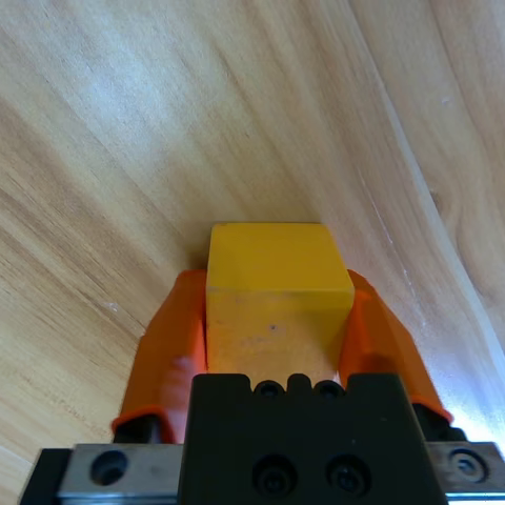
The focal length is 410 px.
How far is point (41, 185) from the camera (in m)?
0.126
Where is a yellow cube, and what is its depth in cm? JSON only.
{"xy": [279, 286], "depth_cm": 11.5}
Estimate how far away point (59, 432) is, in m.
0.191
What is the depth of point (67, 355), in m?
0.165
